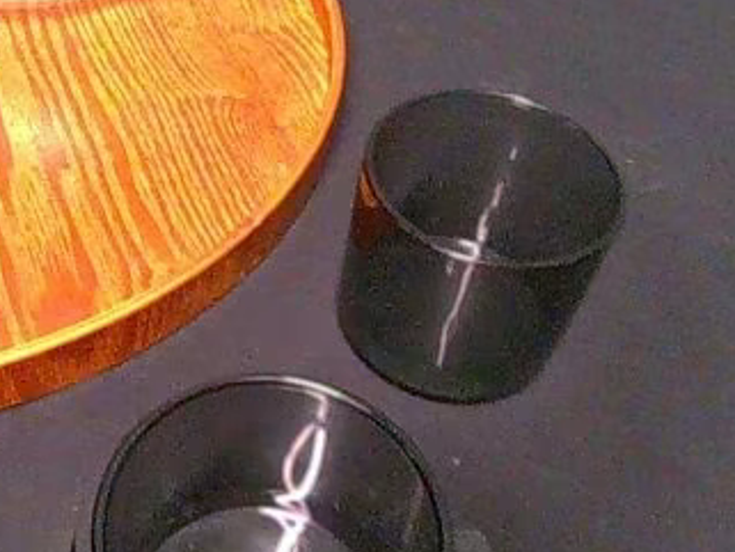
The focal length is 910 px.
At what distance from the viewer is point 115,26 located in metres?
0.343

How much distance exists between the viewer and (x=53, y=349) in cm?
22.3

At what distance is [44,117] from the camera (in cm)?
30.4

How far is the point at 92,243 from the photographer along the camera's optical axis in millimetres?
268

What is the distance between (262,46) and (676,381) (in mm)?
187

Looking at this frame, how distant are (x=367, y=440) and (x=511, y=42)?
0.228 metres

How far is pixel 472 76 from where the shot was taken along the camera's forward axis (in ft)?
1.150

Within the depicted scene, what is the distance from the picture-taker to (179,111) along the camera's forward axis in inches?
12.34

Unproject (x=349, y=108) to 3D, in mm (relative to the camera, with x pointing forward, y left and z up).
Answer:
(330, 7, 60)

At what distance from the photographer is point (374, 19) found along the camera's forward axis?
369 millimetres

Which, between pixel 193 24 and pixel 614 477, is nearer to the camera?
pixel 614 477

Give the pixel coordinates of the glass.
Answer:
[269, 516]

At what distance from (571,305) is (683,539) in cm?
6.3

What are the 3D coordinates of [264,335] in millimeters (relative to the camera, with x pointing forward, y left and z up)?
(259, 30, -17)

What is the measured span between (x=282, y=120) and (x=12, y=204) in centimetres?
9.8

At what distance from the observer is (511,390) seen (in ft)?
0.829

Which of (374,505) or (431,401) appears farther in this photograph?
(431,401)
